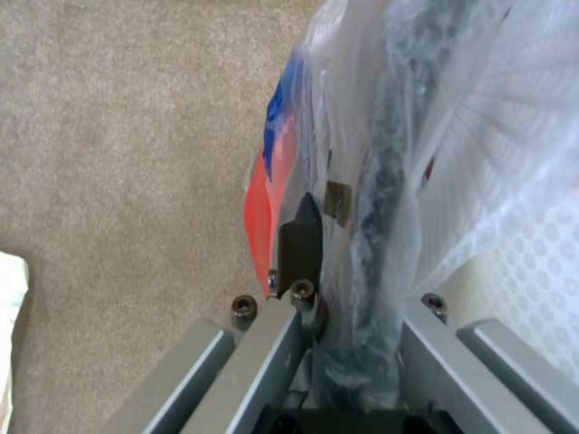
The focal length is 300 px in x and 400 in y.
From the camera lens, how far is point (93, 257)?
407 millimetres

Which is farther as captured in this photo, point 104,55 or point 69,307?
point 104,55

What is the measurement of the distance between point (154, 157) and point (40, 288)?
19.9cm

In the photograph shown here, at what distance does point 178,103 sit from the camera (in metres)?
0.46

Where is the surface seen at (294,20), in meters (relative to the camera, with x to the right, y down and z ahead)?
(0.011, -0.258, 0.513)

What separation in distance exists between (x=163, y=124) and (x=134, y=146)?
0.05 metres

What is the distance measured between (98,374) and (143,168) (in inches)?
8.59

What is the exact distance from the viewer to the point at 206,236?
1.413 feet

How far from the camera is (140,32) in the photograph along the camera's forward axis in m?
0.46

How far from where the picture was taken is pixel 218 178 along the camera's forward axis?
0.45 m

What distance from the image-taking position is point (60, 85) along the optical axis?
43.4 centimetres

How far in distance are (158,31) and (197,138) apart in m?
0.15

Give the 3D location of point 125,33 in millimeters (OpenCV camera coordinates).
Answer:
(-257, -217, 460)

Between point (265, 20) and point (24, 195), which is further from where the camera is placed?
point (265, 20)

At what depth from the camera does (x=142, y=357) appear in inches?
15.47

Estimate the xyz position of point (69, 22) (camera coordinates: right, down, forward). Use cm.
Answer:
(-33.9, -22.4, 44.9)

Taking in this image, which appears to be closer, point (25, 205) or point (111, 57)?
point (25, 205)

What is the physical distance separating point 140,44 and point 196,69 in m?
0.09

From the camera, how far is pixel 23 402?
36.8cm

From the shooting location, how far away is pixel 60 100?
431mm
